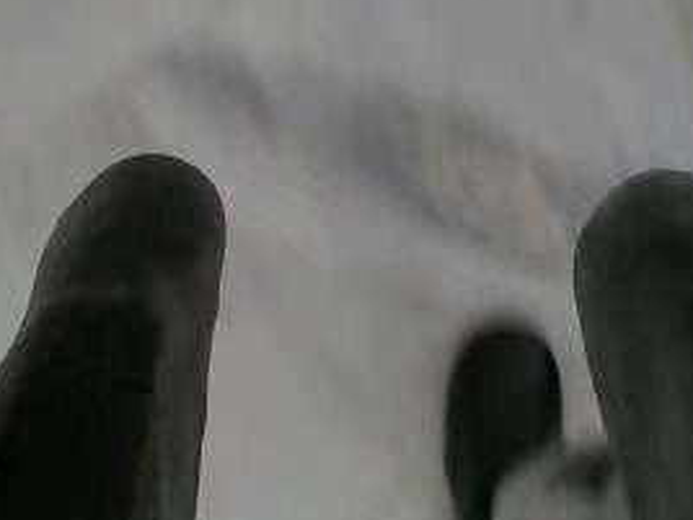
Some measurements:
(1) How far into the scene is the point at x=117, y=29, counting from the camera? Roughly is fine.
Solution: About 66 cm from the camera.
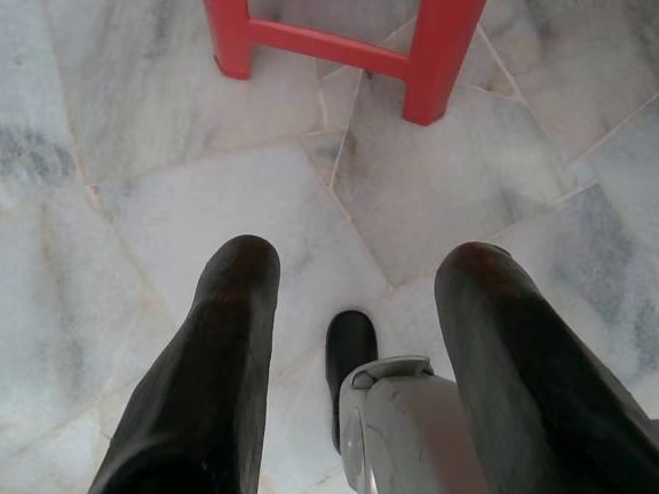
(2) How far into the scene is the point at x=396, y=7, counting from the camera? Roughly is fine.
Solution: About 70 cm from the camera.
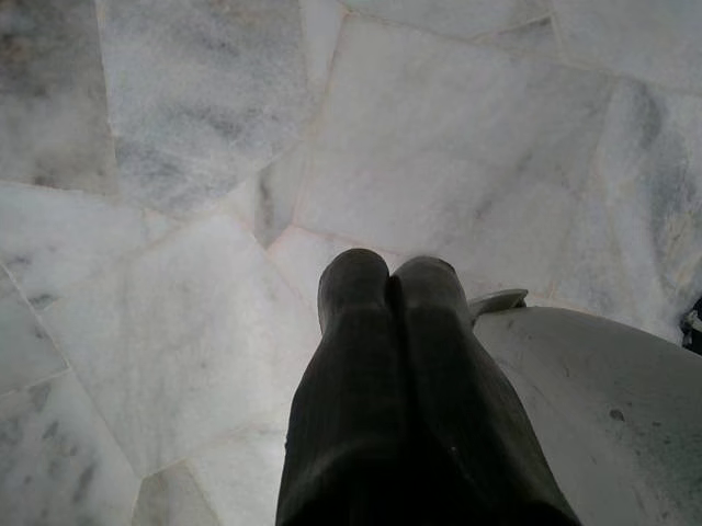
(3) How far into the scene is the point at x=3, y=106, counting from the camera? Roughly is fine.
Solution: About 69 cm from the camera.
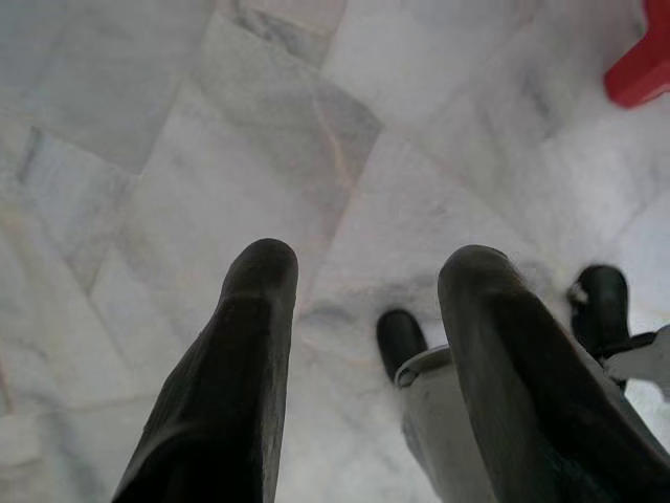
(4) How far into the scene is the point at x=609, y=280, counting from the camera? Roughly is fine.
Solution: About 60 cm from the camera.
